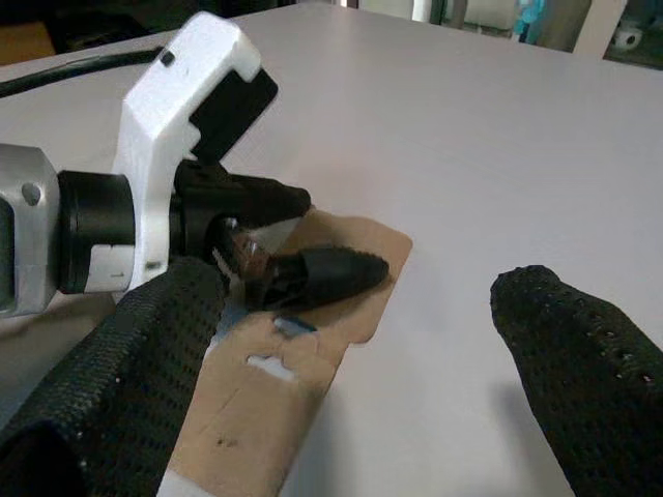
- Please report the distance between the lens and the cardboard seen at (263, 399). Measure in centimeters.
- It's 17.5 cm away.
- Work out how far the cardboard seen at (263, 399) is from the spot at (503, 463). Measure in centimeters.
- Around 9.7 cm.
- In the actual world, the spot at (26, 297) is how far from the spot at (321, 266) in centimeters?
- approx 10.8 cm
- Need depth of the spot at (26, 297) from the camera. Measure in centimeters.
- The camera is 13.4 cm from the spot at (26, 297).
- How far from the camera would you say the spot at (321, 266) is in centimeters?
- Close to 18.7 cm.
